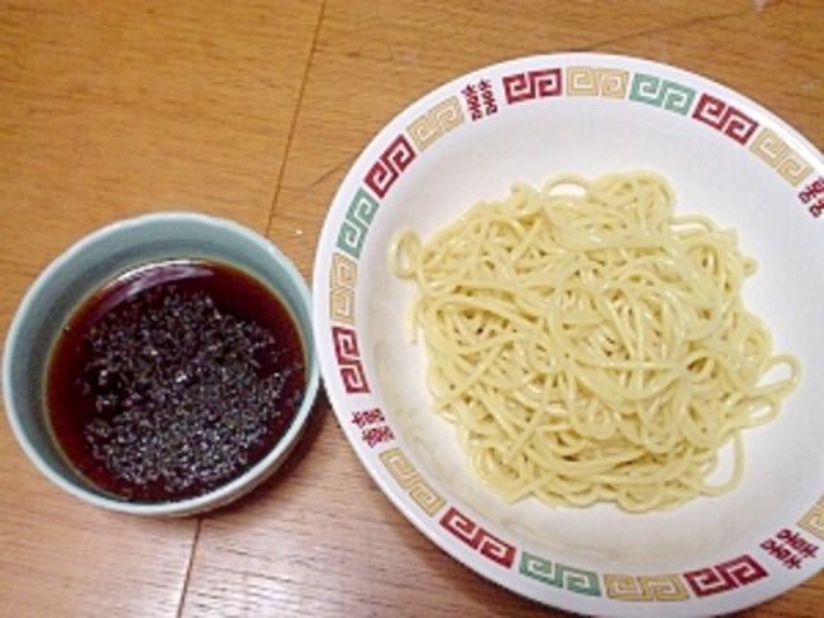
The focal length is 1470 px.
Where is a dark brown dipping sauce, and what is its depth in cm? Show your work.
Position in the image: (174, 381)
Edge pixels: (57, 440), (290, 316)
Apparent size = √((290 − 57)² + (440 − 316)²) = 264 px
Actual size ≈ 10.3 cm
Distance from the camera = focal length × actual size / apparent size = 1470 × 10.3 / 264 = 57.4 cm
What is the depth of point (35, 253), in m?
0.639
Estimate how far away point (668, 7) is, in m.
0.703
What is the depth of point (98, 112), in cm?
67.4
